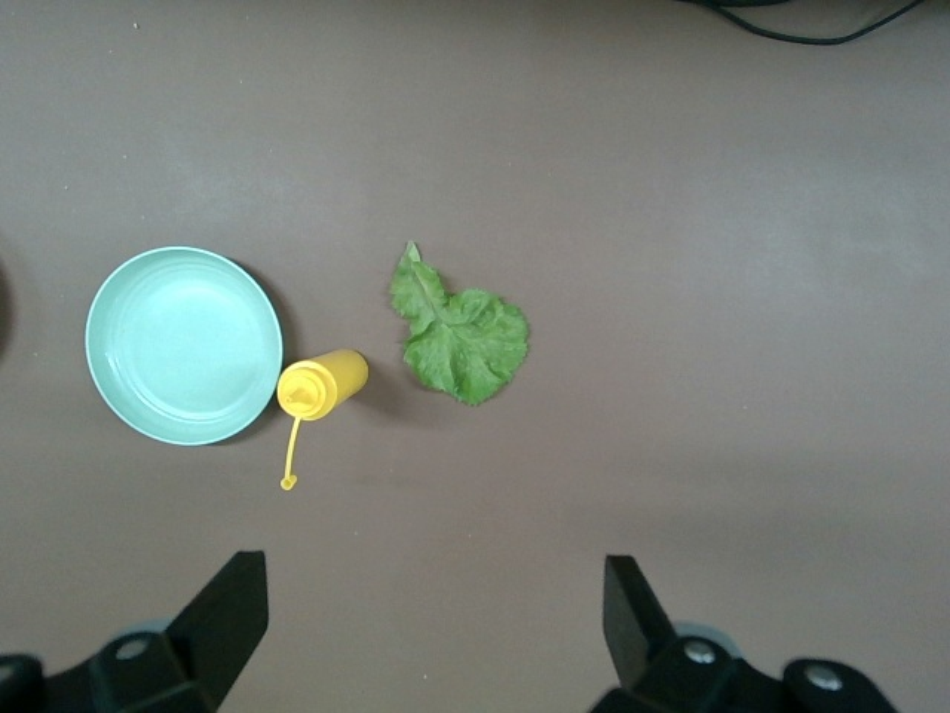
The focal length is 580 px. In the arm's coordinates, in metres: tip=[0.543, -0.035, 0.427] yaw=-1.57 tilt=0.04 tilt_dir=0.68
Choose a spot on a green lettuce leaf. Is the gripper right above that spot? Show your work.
Green lettuce leaf: pixel (466, 345)
Going straight down, the gripper lands at: (475, 384)
Gap right in the picture ≈ -0.008 m
Gap up in the picture ≈ 0.039 m
Picture right, in the arm's axes = (cos(yaw), sin(yaw)) = (cos(-1.57), sin(-1.57)) = (0.001, -1.000)
Picture up, in the arm's axes = (-sin(yaw), cos(yaw)) = (1.000, 0.001)
Move = gap right × picture right + gap up × picture up = -0.008 × (0.001, -1.000) + 0.039 × (1.000, 0.001) = (0.039, 0.008) m
Target = tip + move = (0.543, -0.035) + (0.039, 0.008) = (0.582, -0.027) m
Distance to move = √(0.039² + 0.008²) = 0.040 m
Lined up (within 0.02 m)? 0.040 ≥ 0.02, so no
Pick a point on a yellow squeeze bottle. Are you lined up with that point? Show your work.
Yellow squeeze bottle: pixel (321, 382)
Going straight down, the gripper lands at: (475, 384)
Gap right in the picture ≈ -0.115 m
Gap up in the picture ≈ 0.019 m
Picture right, in the arm's axes = (cos(yaw), sin(yaw)) = (cos(-1.57), sin(-1.57)) = (0.001, -1.000)
Picture up, in the arm's axes = (-sin(yaw), cos(yaw)) = (1.000, 0.001)
Move = gap right × picture right + gap up × picture up = -0.115 × (0.001, -1.000) + 0.019 × (1.000, 0.001) = (0.019, 0.115) m
Target = tip + move = (0.543, -0.035) + (0.019, 0.115) = (0.562, 0.080) m
Distance to move = √(0.019² + 0.115²) = 0.117 m
Lined up (within 0.02 m)? 0.117 ≥ 0.02, so no
